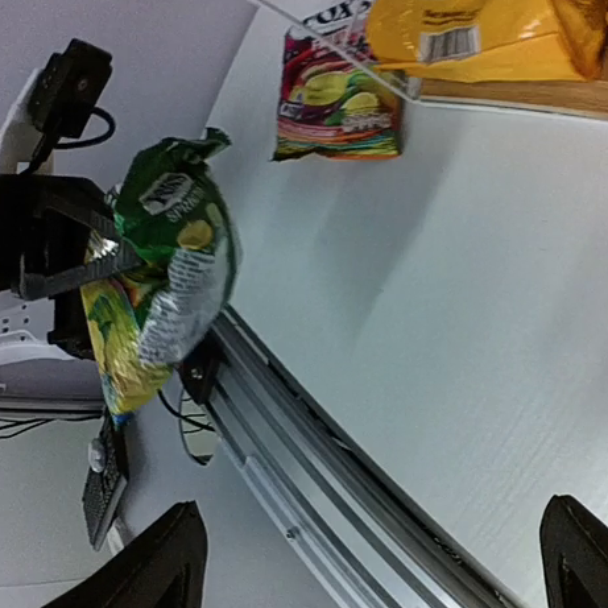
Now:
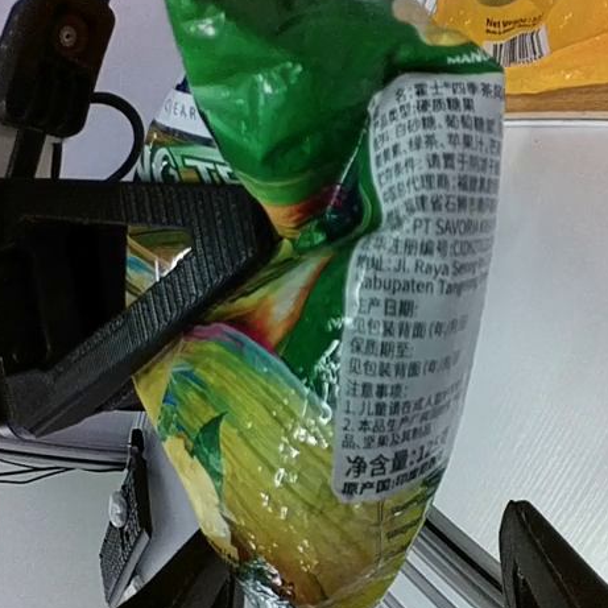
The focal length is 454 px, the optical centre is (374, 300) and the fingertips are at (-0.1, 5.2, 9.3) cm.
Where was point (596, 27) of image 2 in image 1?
[527, 31]
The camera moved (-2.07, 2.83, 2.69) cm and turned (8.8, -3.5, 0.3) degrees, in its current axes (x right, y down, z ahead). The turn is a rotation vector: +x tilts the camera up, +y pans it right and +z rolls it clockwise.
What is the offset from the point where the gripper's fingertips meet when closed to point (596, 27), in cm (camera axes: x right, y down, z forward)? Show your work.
Same point in image 1: (527, 31)
Lens distortion: too large to triangulate
Depth by eye ≈ 16.8 cm
Right of the camera ≈ 10.4 cm
Down from the camera ≈ -12.8 cm
From the fingertips = (right, down, depth) − fingertips = (10.4, -12.8, 16.8) − (-0.1, 5.2, 9.3) = (10.5, -18.0, 7.5) cm
Would closing now pinch that exact spot? no
